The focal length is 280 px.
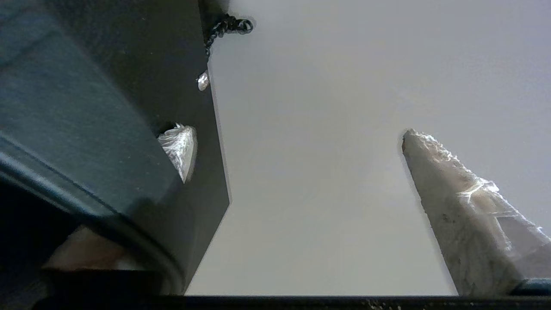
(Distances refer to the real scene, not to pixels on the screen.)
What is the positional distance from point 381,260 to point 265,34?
12.26 inches

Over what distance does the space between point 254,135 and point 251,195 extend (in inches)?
3.09

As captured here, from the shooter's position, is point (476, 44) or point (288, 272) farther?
point (288, 272)

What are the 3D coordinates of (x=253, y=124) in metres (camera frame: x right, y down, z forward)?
(-0.028, -0.041, 0.344)

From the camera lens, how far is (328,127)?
32.7 centimetres

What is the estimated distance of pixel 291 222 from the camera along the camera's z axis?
359 millimetres

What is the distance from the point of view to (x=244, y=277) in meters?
0.387

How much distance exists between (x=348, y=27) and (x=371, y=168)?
0.162m

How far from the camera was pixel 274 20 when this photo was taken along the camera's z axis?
12.54 inches

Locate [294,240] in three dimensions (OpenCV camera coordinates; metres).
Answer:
(0.024, 0.109, 0.363)

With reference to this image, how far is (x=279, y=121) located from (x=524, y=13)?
0.261 m

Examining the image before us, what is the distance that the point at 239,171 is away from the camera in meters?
0.359

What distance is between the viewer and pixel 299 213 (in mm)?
355

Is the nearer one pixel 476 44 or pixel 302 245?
pixel 476 44

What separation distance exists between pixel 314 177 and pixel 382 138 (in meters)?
0.092

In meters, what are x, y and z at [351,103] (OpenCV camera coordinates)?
(0.086, -0.062, 0.315)

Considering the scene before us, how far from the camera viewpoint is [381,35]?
29.4 centimetres

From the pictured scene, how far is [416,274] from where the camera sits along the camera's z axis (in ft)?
1.126

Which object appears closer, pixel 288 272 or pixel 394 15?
pixel 394 15

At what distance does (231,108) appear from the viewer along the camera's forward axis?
0.347m

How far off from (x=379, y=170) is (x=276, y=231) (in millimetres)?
151
